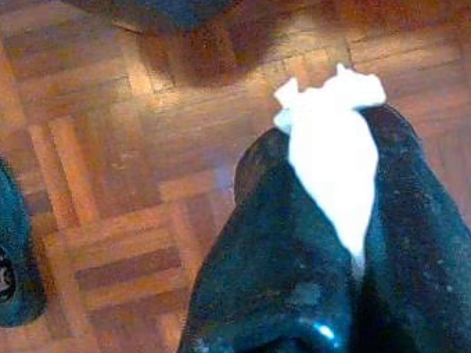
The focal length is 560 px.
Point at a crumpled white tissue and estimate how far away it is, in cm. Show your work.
Location: (331, 150)
Edges: (288, 158), (377, 168)
Apparent size = √((377 - 288)² + (168 - 158)²) = 90 px
True size ≈ 1.0 cm
Distance from the camera = focal length × true size / apparent size = 560 × 1.0 / 90 = 6.2 cm
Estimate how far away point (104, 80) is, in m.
0.630
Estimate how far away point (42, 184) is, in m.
0.638
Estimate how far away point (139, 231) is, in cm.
64.8
